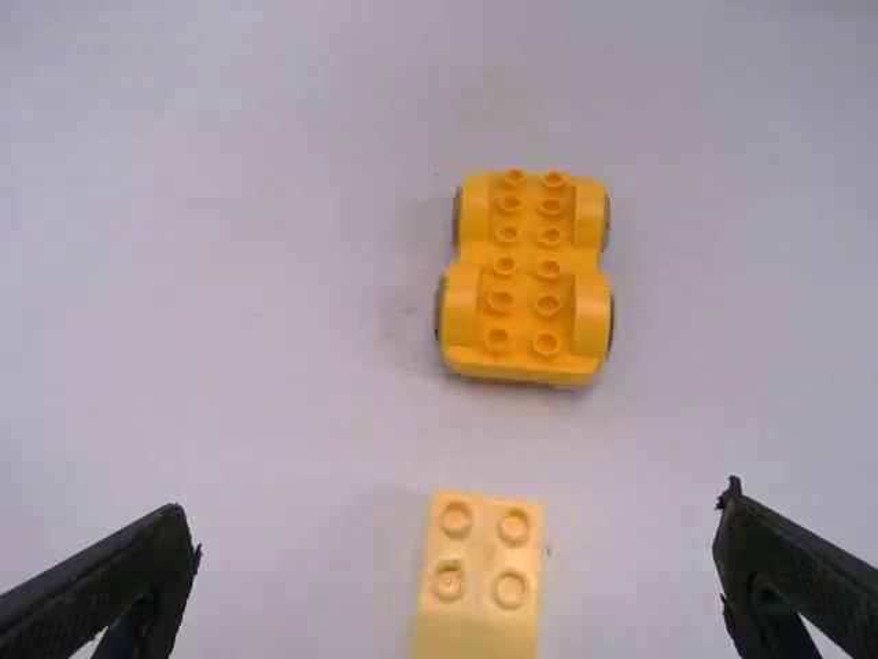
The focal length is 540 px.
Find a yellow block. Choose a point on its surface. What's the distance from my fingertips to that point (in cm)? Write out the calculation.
Where the fingertips would meet: at (453, 529), depth ~ 9.5 cm
Yellow block: at (483, 555), depth ~ 14.4 cm
Ahead = object depth - fingertip depth = 14.4 - 9.5 = 4.9 cm
Right of the fingertips ~ 0.8 cm
Down from the fingertips ~ 2.5 cm
Distance = sqrt(ahead**2 + right**2 + down**2) = sqrt(4.9**2 + 0.8**2 + 2.5**2) = 5.6 cm
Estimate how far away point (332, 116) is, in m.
0.290
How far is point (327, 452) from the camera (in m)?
0.184
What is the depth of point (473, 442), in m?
0.183
